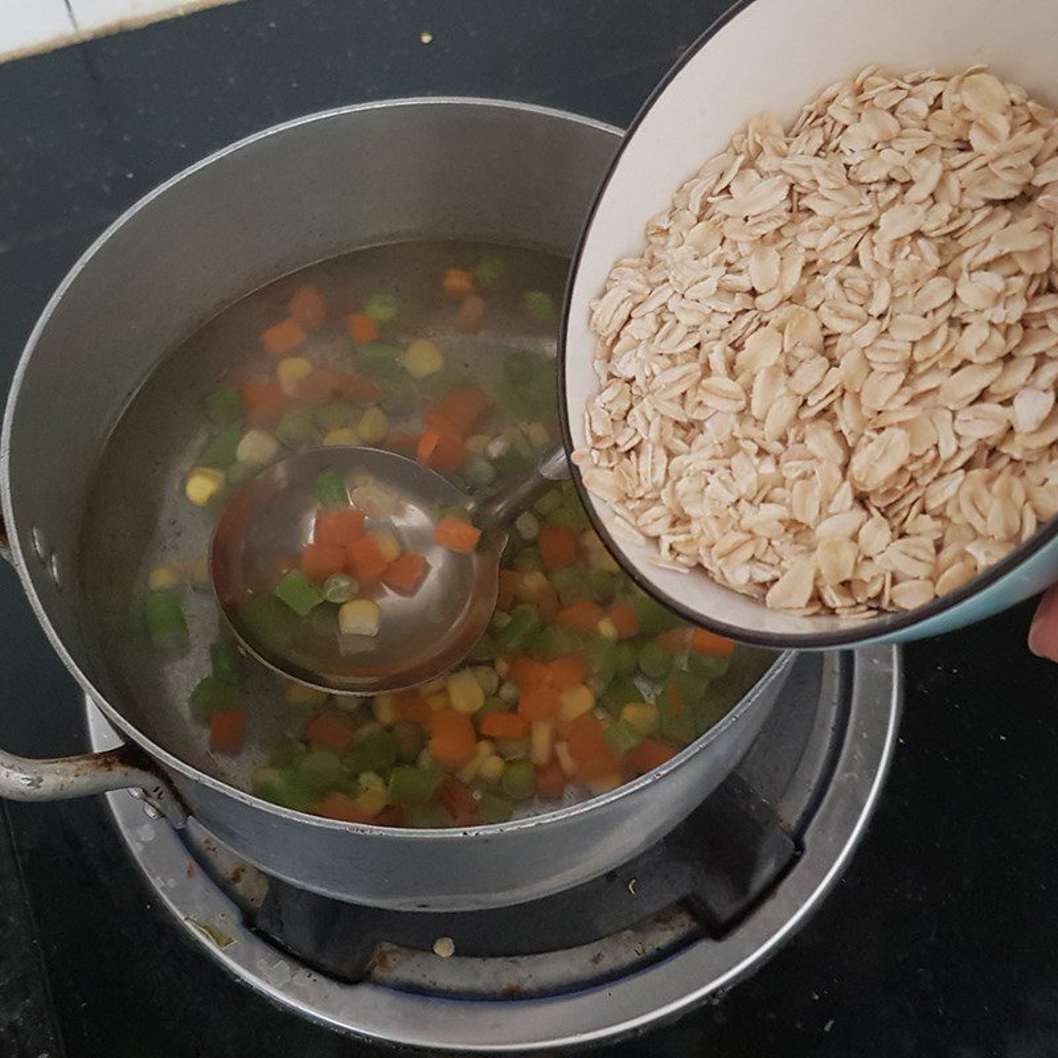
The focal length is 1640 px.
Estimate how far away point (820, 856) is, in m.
0.454
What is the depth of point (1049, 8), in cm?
36.0
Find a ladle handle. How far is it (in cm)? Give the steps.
Location: (521, 491)
Opposite edges: (478, 524), (566, 458)
Apparent size = √((566 − 478)² + (524 − 458)²) = 110 px
Real size ≈ 3.3 cm
Depth = focal length × real size ÷ apparent size = 1640 × 3.3 ÷ 110 = 49.2 cm
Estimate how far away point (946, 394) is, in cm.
35.9
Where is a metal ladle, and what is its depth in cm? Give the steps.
Location: (404, 622)
Opposite edges: (213, 582), (568, 474)
Apparent size = √((568 − 213)² + (582 − 474)²) = 371 px
Real size ≈ 11.1 cm
Depth = focal length × real size ÷ apparent size = 1640 × 11.1 ÷ 371 = 49.1 cm
